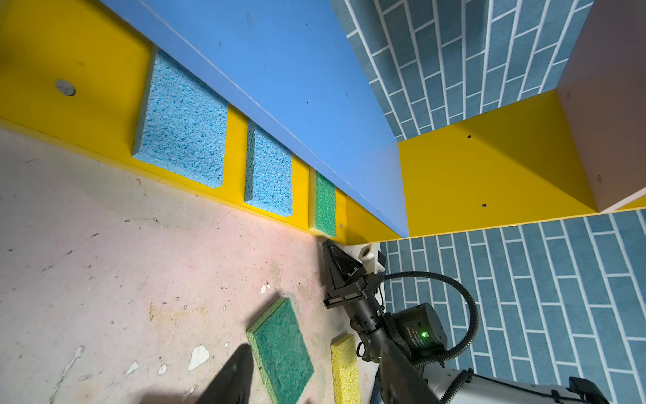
What's the sideways direction that gets the gripper in line with the green-and-yellow sponge seen at 321,211? right
The light blue sponge seen at 180,139 doesn't move. Which way, right or left, does the green-and-yellow sponge seen at 321,211 need to travel in the image to reach it? left
Which side should the gripper move toward to increase its distance from the green-topped sponge seen at 274,335? right
Does sliding the green-and-yellow sponge seen at 321,211 across to the light blue sponge seen at 180,139 bring it closer to the camera or take it farther from the camera? closer
